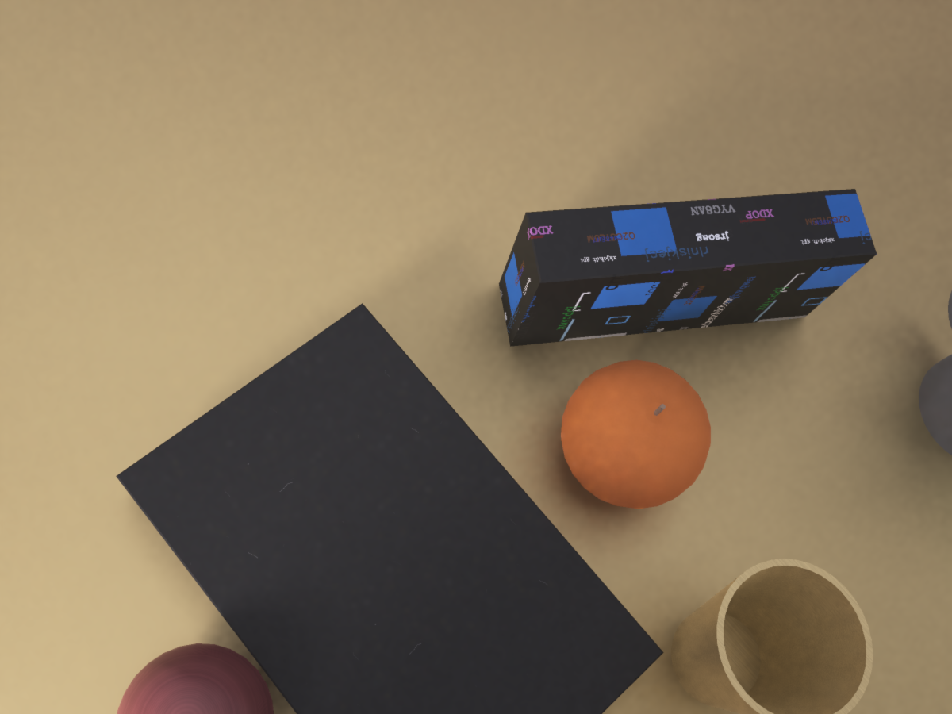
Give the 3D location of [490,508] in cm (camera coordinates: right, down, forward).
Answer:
(0.7, 7.4, 47.1)

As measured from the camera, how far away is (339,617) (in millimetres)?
443

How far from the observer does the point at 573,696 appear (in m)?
0.445

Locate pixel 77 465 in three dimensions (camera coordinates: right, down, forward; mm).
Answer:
(-201, 55, 488)

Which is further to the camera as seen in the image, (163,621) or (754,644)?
(754,644)

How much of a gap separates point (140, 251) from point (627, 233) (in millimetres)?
266

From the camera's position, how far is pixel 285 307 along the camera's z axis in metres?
0.535

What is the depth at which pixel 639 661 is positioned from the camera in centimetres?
45.5

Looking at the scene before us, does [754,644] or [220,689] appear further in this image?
[754,644]

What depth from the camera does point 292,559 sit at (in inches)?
17.68

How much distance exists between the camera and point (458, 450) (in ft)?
1.573

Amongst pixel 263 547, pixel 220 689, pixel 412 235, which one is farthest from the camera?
pixel 412 235

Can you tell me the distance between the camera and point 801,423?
21.79 inches

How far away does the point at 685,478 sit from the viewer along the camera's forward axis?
1.558 ft

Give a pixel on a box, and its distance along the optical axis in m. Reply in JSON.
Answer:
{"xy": [680, 264], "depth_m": 0.482}

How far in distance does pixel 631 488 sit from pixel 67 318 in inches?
12.12

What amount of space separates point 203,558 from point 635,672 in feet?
0.679

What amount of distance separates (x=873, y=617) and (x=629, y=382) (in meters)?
0.192
